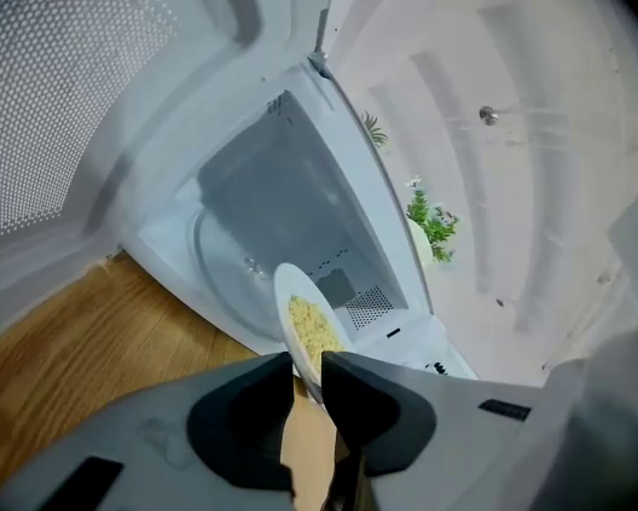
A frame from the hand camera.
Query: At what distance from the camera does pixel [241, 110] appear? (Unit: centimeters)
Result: 10.9 cm
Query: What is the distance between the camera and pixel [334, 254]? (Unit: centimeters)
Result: 45.1 cm
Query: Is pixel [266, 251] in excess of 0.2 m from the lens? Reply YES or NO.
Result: YES
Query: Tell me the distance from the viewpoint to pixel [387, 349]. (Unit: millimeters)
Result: 251 mm
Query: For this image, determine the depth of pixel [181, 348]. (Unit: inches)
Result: 5.8 in
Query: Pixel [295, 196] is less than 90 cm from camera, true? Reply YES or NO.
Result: YES
